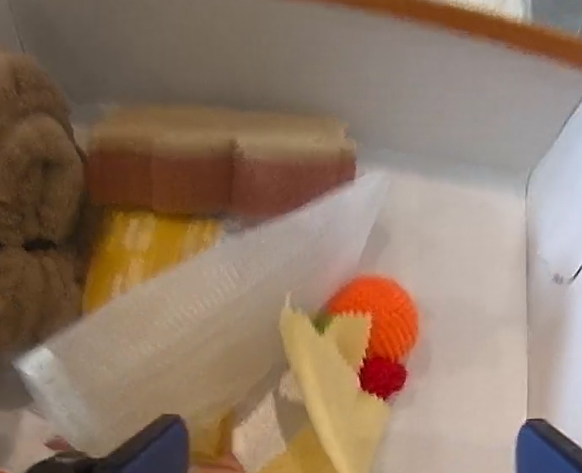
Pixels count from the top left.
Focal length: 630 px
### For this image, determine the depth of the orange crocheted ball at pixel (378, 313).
27.8 centimetres

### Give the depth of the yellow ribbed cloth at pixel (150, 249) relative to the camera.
28.4 centimetres

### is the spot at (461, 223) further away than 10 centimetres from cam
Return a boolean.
True

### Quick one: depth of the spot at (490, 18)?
25.3 centimetres

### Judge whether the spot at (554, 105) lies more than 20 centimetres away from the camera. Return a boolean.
True

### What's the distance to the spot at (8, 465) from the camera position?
25.6 centimetres

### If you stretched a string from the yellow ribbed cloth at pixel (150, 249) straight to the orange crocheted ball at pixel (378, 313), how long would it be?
10.7 centimetres

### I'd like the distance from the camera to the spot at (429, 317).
30.6 centimetres

